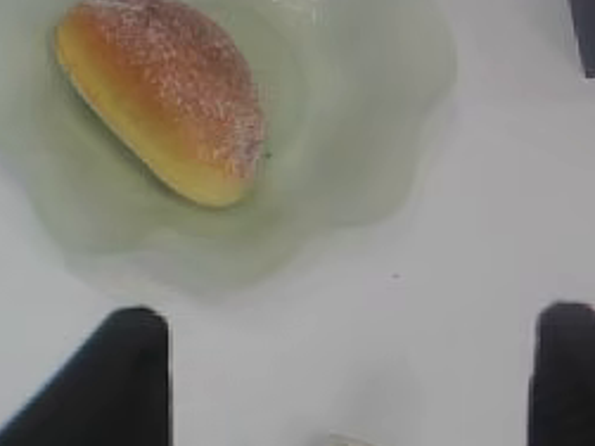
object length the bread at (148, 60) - 10.8 centimetres
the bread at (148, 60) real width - 6.7 centimetres
